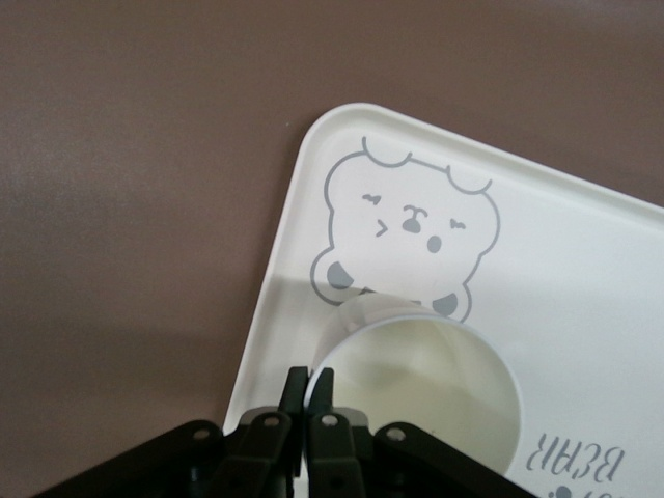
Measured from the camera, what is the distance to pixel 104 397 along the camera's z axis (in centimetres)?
19.8

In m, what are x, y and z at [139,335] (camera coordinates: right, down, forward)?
(-0.098, 0.041, 0.200)

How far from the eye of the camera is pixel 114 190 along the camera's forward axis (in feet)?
0.64

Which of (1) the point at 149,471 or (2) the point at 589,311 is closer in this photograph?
(1) the point at 149,471

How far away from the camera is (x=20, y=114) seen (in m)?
0.19

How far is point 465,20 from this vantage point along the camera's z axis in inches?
8.85

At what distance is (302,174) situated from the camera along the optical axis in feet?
0.68

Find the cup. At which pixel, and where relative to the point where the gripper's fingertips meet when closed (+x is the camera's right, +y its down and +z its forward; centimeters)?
(431,385), offset (5.9, 0.5, 4.1)

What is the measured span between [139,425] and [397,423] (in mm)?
150

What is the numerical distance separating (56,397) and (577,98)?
0.33 m

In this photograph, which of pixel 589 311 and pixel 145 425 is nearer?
pixel 145 425

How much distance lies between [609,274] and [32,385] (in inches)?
12.68

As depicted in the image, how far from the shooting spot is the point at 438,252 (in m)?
0.22

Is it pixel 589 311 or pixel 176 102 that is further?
pixel 589 311

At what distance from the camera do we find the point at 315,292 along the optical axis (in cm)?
21.2

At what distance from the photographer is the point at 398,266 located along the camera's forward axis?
0.721 feet

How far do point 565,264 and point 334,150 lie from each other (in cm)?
15.3

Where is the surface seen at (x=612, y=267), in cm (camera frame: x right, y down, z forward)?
(17.0, 0.8, 24.4)
